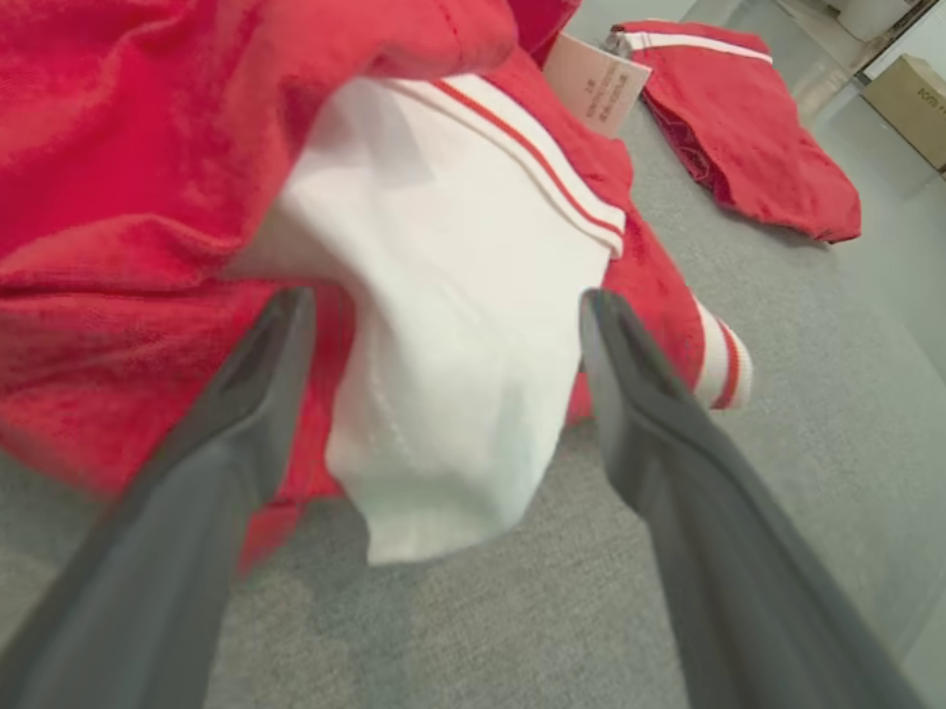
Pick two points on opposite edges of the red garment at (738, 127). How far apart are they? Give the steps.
Physical size ≈ 16.1 cm
Edge pixels: (673, 23), (804, 232)
Apparent size = sqrt((804 - 673)^2 + (232 - 23)^2) = 247 px
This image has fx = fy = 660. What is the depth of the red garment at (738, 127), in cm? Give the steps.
Depth = focal length * physical size / apparent size = 660 * 16.1 / 247 = 43.0 cm
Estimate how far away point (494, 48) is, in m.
0.12
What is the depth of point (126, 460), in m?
0.10
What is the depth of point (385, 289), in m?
0.10
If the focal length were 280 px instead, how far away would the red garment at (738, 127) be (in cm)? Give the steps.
Depth = focal length * physical size / apparent size = 280 * 16.1 / 247 = 18.3 cm
